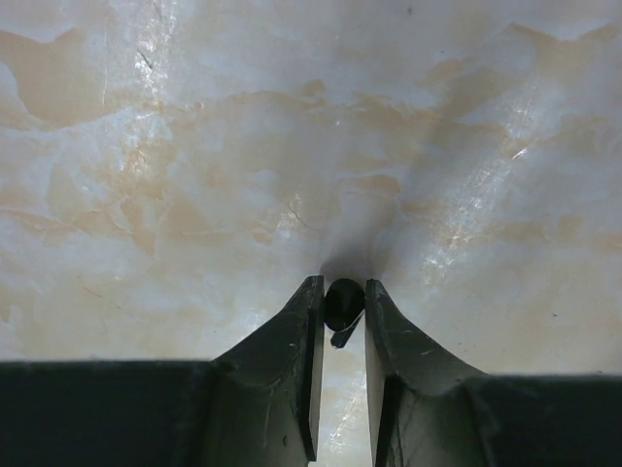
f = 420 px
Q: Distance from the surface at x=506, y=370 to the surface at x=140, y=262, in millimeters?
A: 149
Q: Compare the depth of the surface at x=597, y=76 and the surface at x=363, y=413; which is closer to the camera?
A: surface at x=597, y=76
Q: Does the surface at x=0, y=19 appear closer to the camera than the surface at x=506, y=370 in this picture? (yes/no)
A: yes
